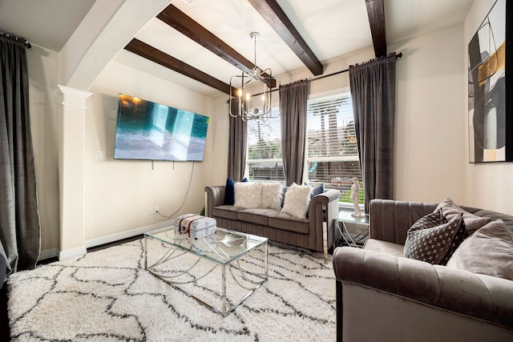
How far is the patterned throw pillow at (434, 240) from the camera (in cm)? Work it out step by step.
Endpoints: (406, 237), (465, 237)
Physical span: about 32.0 cm
Span in the image = 465 - 406 = 59 px
Focal length: about 210 px
Depth = focal length * physical span / span in the image = 210 * 32.0 / 59 = 113.9 cm
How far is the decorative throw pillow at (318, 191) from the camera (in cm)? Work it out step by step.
Endpoints: (310, 195), (324, 188)
Physical span: about 20.1 cm
Span in the image = sqrt((324 - 310)^2 + (195 - 188)^2) = 16 px
Depth = focal length * physical span / span in the image = 210 * 20.1 / 16 = 263.8 cm
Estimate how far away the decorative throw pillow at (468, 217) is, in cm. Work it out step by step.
Endpoints: (441, 201), (481, 227)
Physical span: about 27.8 cm
Span in the image = sqrt((481 - 441)^2 + (227 - 201)^2) = 48 px
Depth = focal length * physical span / span in the image = 210 * 27.8 / 48 = 121.6 cm
